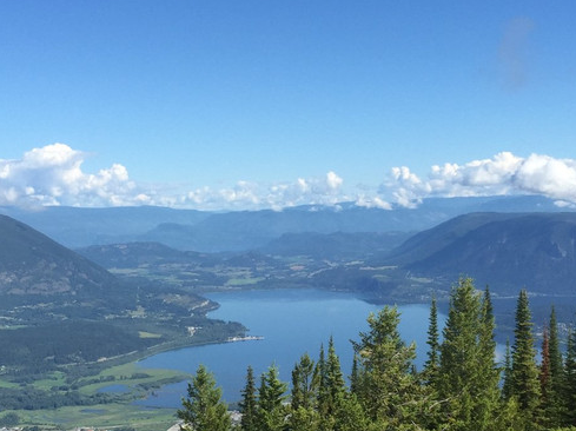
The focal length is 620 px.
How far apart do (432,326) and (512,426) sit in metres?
26.3

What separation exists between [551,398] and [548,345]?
26690mm

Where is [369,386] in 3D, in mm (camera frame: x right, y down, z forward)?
(3438, 7454, 25971)

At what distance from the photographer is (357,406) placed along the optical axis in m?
18.4

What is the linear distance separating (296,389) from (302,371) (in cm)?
596

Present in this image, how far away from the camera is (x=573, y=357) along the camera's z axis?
2062 inches

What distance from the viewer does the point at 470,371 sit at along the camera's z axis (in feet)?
134

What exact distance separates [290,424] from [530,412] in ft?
74.3

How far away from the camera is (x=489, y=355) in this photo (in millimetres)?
48597

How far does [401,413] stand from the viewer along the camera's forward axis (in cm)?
2142

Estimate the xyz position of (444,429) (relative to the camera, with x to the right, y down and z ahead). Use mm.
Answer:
(7072, 9838, 27544)

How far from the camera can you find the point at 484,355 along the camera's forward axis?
4633cm

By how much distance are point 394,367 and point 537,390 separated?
26.9 m

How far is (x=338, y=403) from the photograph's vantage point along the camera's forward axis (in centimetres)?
2098

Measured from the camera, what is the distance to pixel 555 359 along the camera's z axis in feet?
206

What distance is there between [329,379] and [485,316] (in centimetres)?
1641

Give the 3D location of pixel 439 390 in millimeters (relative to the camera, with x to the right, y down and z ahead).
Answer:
(9534, 11249, 38588)

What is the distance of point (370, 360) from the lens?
2829 cm
